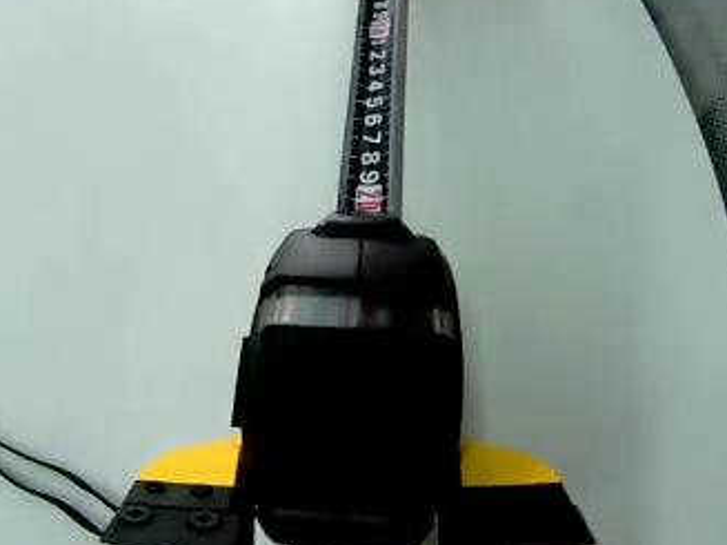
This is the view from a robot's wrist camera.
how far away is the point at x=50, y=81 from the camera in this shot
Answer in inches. 8.3
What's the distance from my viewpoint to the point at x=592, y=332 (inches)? 6.8
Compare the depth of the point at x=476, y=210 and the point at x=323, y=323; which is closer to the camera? point at x=323, y=323
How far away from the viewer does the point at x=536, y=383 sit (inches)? 6.5
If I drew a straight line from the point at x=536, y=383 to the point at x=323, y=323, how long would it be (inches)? 4.5
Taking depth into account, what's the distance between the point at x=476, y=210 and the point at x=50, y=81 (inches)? 9.6
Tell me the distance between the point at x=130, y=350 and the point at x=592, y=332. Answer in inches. 7.2
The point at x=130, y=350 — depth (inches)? 6.4
